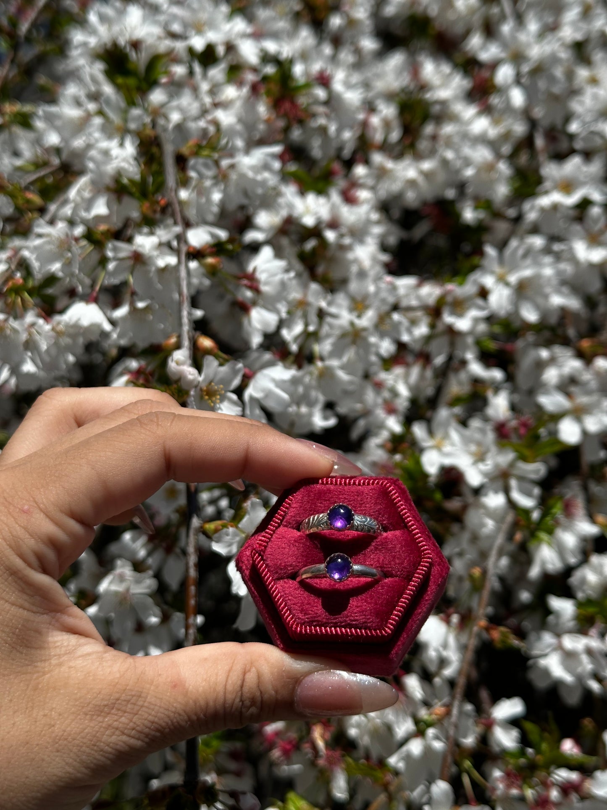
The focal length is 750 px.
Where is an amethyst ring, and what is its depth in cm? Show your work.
Position in the image: (338, 569)
Endpoints: (298, 572), (379, 571)
Span in pixels = sqrt((379 - 298)^2 + (572 - 571)^2) = 81 px
Real span: about 1.8 cm
Depth = focal length * real span / span in pixels = 750 * 1.8 / 81 = 16.7 cm
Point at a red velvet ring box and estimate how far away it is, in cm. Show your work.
Position in the image: (353, 600)
Endpoints: (251, 537), (432, 608)
Span in pixels = sqrt((432 - 251)^2 + (608 - 537)^2) = 194 px
Real span: about 4.6 cm
Depth = focal length * real span / span in pixels = 750 * 4.6 / 194 = 17.8 cm
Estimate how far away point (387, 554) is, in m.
0.18
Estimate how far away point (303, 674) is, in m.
0.17
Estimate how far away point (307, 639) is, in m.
0.17
